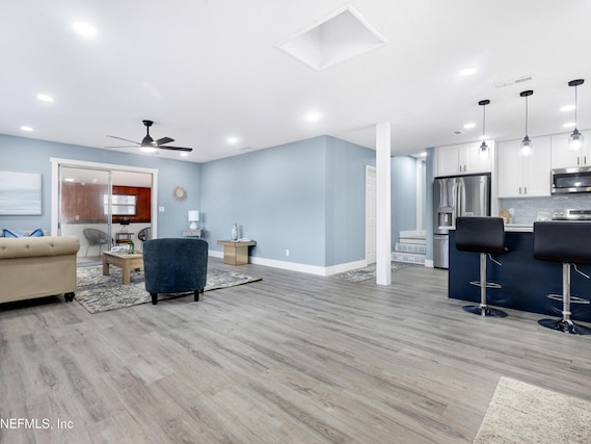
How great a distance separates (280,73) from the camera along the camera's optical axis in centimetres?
325

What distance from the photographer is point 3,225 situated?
570cm

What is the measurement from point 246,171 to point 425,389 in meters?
6.25

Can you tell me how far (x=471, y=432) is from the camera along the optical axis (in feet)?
5.20

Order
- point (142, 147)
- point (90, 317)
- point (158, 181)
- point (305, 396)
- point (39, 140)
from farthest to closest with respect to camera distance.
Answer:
1. point (158, 181)
2. point (39, 140)
3. point (142, 147)
4. point (90, 317)
5. point (305, 396)

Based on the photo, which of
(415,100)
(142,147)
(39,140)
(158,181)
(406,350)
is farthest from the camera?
(158,181)

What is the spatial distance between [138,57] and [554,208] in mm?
7155

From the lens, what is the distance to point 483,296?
3570 millimetres

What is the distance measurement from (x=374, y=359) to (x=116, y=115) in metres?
4.96

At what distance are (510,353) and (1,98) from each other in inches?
254

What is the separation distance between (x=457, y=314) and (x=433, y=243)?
342 cm

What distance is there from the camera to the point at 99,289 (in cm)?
444

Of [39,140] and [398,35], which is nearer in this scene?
[398,35]

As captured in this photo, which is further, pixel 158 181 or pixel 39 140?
pixel 158 181

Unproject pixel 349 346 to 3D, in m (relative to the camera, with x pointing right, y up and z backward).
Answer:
(0.47, -1.09, -2.62)

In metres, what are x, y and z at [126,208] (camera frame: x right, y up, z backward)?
(-4.50, 0.36, -7.89)

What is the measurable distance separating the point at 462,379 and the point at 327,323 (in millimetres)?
1349

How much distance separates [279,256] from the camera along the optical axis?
655 centimetres

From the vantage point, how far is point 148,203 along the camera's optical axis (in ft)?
26.9

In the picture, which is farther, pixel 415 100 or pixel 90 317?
pixel 415 100

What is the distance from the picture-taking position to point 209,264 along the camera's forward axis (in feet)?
22.5

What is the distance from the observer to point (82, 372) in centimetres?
213

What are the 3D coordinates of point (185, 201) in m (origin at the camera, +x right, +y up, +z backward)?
(-3.14, 0.59, -8.47)
